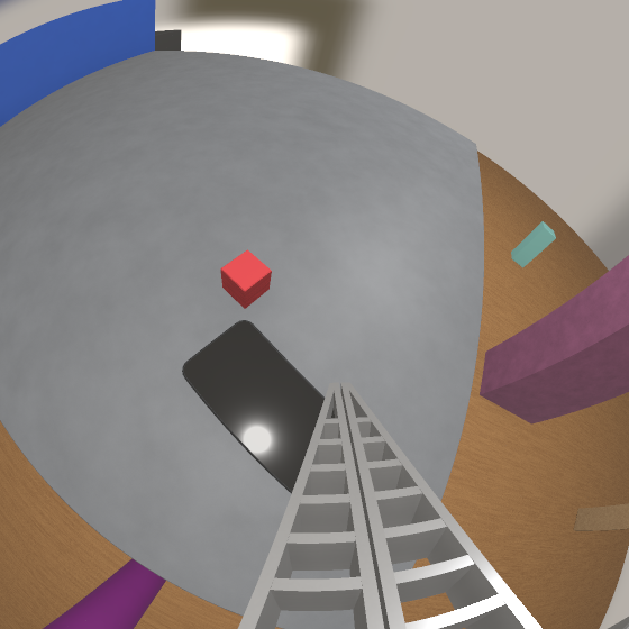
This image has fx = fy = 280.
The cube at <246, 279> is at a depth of 233 millimeters.
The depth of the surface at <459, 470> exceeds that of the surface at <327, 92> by 494 millimeters.
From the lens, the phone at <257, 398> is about 213 millimeters away.
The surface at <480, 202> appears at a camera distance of 472 millimeters.
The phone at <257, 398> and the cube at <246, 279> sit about 100 millimeters from each other.
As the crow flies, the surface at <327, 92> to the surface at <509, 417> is 1773 millimeters.
